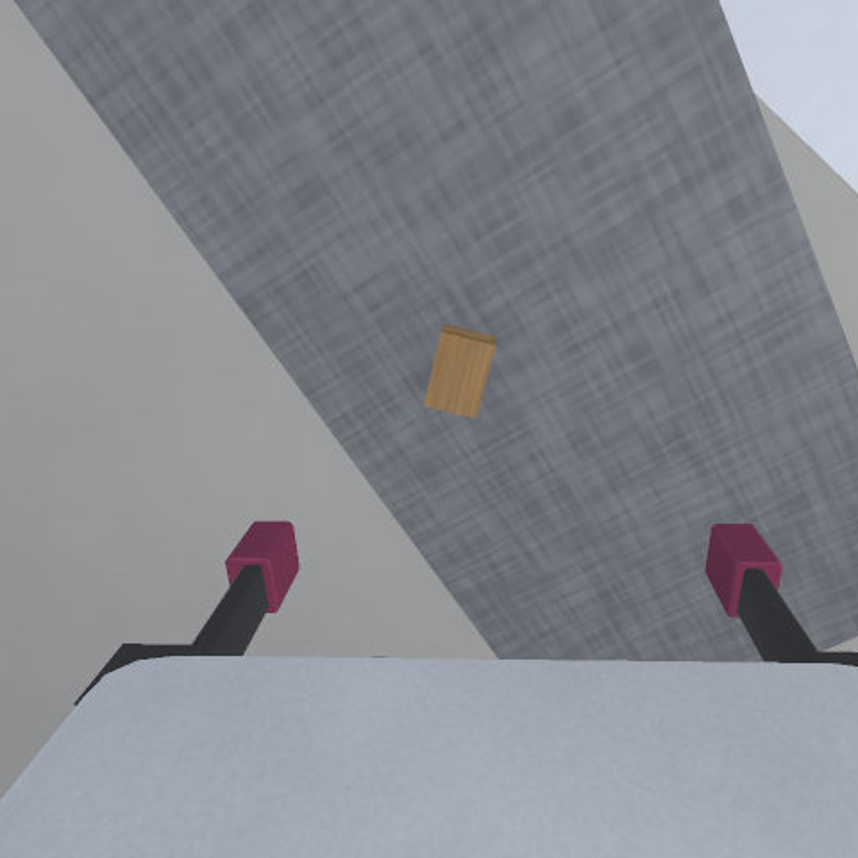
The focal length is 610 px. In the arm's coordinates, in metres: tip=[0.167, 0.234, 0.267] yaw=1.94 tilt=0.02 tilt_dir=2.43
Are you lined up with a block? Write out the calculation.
Block: pixel (460, 370)
Where the gripper would land: (493, 362)
Gap right in the picture ≈ -0.017 m
Gap up in the picture ≈ 0.001 m
Picture right, in the arm's axes = (cos(yaw), sin(yaw)) = (cos(1.94), sin(1.94)) = (-0.361, 0.933)
Picture up, in the arm's axes = (-sin(yaw), cos(yaw)) = (-0.933, -0.361)
Move = gap right * picture right + gap up * picture up = -0.017 * (-0.361, 0.933) + 0.001 * (-0.933, -0.361) = (0.005, -0.016) m
Goal = tip + move = (0.167, 0.234) + (0.005, -0.016) = (0.172, 0.218) m
Distance to move = sqrt(0.005^2 + (-0.016)^2) = 0.017 m
Lined up (within 0.02 m)? 0.017 < 0.02, so yes
